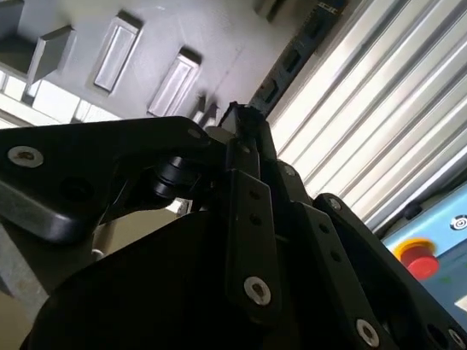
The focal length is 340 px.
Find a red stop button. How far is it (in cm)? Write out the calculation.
Location: (418, 259)
Endpoints: (409, 246), (429, 276)
Size in pixels = √((429 − 409)² + (276 − 246)²) = 36 px
Physical size ≈ 3.0 cm
Depth = focal length × physical size ÷ size in pixels = 340 × 3.0 ÷ 36 = 28.3 cm
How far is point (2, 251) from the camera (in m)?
0.067
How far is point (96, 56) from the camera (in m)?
0.239
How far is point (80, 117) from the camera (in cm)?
27.0
